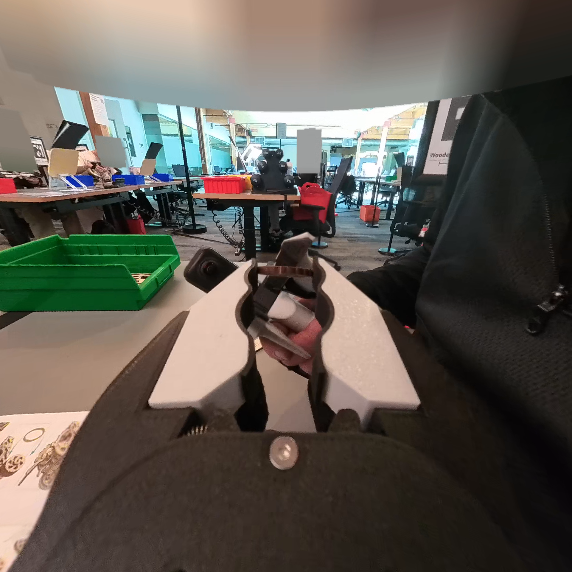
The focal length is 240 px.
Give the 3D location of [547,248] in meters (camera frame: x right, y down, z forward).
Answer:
(0.150, -0.022, 0.138)

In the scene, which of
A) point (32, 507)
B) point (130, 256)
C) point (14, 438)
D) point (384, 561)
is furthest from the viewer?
point (130, 256)

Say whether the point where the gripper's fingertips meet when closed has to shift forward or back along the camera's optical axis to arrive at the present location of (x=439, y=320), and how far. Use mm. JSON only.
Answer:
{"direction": "forward", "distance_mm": 68}

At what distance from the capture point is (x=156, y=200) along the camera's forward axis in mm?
3934

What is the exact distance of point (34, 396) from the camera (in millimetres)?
297

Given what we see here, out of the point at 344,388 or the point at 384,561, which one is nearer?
the point at 384,561

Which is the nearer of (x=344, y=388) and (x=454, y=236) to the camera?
(x=344, y=388)

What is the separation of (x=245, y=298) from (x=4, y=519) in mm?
289

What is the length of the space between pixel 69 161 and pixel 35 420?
280.8 cm

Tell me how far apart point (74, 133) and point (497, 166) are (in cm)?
290.2

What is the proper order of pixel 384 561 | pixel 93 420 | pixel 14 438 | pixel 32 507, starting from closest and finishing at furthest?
1. pixel 384 561
2. pixel 93 420
3. pixel 32 507
4. pixel 14 438

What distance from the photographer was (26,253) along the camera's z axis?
521mm

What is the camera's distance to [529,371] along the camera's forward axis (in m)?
0.135

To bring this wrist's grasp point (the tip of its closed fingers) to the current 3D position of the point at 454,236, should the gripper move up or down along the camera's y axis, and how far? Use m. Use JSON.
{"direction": "up", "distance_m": 0.029}

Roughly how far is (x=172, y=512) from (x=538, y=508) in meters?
0.186

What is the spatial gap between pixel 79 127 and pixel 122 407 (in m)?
2.890

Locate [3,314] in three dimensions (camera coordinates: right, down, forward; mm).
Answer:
(-541, 54, 459)

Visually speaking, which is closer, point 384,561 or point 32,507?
point 384,561

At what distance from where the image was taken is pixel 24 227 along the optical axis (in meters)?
1.856

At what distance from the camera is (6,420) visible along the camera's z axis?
0.251m

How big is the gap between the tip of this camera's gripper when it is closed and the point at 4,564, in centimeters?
28.0

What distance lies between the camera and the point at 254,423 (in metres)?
0.259

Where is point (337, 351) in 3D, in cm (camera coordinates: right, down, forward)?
(1.6, 2.1, 7.6)

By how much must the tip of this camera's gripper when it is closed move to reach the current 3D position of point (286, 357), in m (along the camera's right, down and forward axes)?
(0.000, 0.079, 0.061)

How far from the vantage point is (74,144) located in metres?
2.108

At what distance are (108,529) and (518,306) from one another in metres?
0.208

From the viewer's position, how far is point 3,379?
12.61 inches
